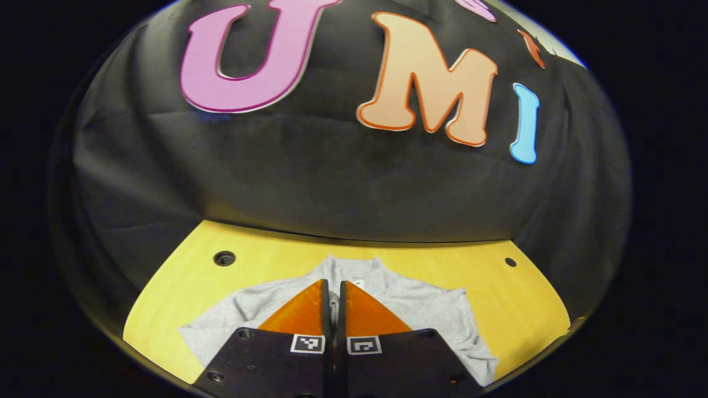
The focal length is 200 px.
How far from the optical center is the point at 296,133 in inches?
12.79

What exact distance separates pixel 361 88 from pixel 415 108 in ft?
0.360

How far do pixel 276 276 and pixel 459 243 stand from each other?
544 millimetres

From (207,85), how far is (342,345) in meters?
0.446

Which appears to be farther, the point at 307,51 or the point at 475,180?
the point at 475,180

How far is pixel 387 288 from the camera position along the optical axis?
361mm

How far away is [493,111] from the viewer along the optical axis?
346 millimetres

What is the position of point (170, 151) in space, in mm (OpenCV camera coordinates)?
(-398, -120, 283)

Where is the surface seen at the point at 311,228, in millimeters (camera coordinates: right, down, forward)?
(-100, 80, 456)

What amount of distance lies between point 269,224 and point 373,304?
0.397 meters

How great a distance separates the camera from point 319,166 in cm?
37.0

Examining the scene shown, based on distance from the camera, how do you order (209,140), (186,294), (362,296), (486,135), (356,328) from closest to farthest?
(356,328)
(362,296)
(186,294)
(209,140)
(486,135)

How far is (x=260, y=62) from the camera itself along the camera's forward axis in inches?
9.24

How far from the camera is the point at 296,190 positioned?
1.289 feet

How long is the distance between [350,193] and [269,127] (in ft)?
0.722

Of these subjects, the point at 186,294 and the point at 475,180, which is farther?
the point at 475,180

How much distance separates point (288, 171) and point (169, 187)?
333 millimetres

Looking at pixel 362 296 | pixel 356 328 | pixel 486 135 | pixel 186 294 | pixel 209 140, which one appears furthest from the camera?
pixel 486 135

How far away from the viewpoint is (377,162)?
382mm

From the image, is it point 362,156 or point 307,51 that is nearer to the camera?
point 307,51

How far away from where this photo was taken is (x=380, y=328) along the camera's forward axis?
3.26 inches

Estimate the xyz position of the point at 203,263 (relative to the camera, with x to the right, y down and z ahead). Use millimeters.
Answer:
(-318, 161, 312)

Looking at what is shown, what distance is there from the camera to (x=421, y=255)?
49.0cm
